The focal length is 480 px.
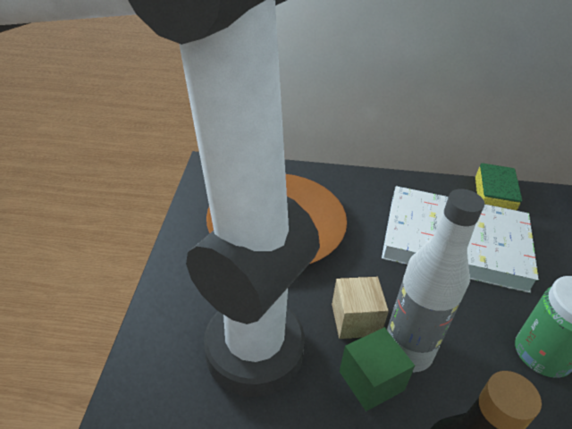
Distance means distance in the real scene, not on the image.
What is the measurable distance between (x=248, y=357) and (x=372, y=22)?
2.061 feet

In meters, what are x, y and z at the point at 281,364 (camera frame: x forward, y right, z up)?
(0.506, -0.005, -0.158)

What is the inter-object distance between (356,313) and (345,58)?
538 millimetres

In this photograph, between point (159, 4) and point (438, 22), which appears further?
point (438, 22)

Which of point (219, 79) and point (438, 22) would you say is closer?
point (219, 79)

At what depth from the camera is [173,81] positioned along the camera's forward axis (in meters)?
2.789

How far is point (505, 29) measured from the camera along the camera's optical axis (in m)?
0.836

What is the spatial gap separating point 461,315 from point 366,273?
13.0 centimetres

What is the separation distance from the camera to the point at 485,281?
0.649 metres

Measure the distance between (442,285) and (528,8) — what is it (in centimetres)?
60.9

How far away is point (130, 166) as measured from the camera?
2176mm

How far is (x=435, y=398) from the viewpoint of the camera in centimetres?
52.3

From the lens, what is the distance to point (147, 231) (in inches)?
73.95

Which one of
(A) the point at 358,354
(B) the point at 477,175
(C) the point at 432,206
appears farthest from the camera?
(B) the point at 477,175

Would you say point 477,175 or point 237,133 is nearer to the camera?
point 237,133

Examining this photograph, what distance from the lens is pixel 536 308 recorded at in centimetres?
53.0

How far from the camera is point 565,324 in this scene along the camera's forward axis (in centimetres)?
49.1

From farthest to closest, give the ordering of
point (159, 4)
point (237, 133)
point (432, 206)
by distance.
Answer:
point (432, 206) > point (237, 133) > point (159, 4)

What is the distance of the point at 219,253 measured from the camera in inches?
15.26

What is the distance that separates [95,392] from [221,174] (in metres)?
0.310

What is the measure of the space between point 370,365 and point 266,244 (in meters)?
0.190

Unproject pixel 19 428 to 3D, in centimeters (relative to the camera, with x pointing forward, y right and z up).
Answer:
(130.0, -72.2, -57.9)

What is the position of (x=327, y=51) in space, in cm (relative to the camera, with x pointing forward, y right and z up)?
(89.0, 7.7, 30.2)
